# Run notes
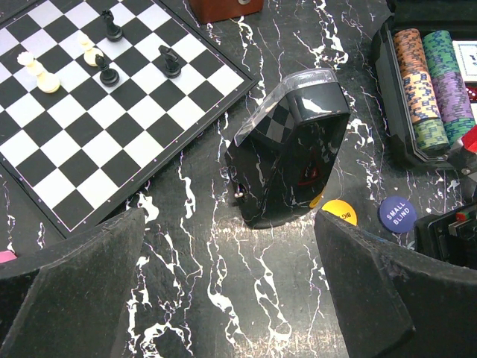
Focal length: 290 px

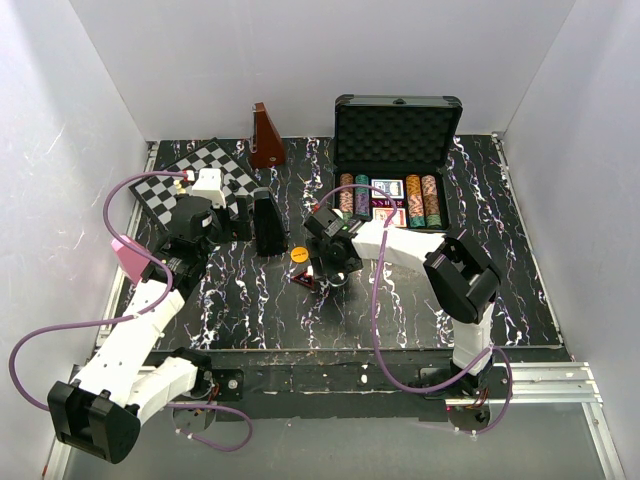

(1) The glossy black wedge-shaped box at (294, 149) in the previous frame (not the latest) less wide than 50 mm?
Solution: no
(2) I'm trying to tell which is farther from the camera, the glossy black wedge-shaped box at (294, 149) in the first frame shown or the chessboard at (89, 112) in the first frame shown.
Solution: chessboard
